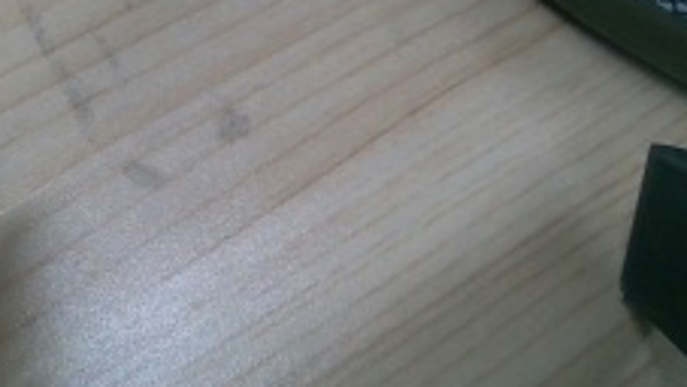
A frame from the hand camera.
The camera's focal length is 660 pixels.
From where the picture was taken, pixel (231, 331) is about 10.7 centimeters away.
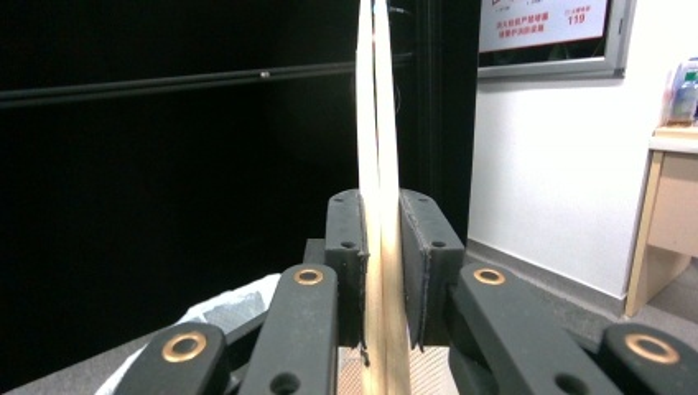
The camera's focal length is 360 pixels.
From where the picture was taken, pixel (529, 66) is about 144.2 centimeters away.
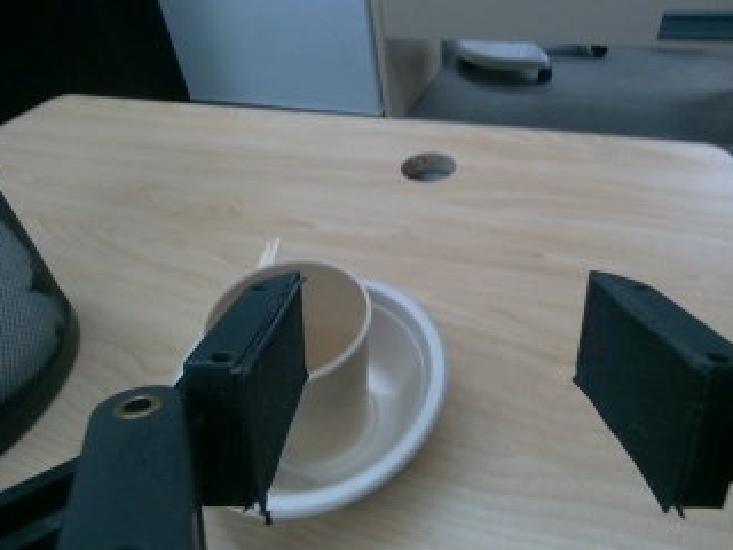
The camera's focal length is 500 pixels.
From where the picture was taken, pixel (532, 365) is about 28.4 centimeters away.
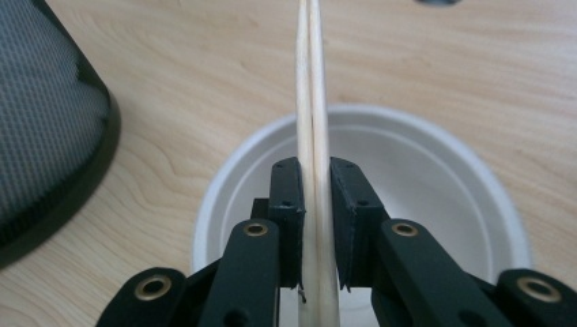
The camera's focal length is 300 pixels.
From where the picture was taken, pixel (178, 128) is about 22.8 centimeters away.
